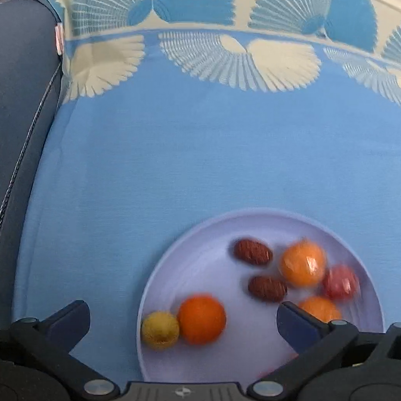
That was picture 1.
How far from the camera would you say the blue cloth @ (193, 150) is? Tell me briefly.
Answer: 11.9 inches from the camera.
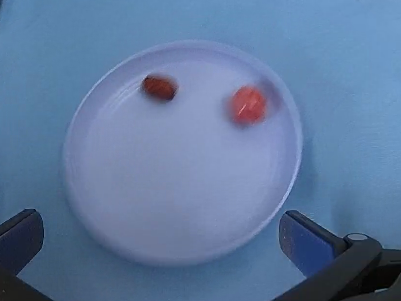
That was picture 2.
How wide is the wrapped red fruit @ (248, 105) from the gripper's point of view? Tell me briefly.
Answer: The wrapped red fruit @ (248, 105): about 1.3 inches.
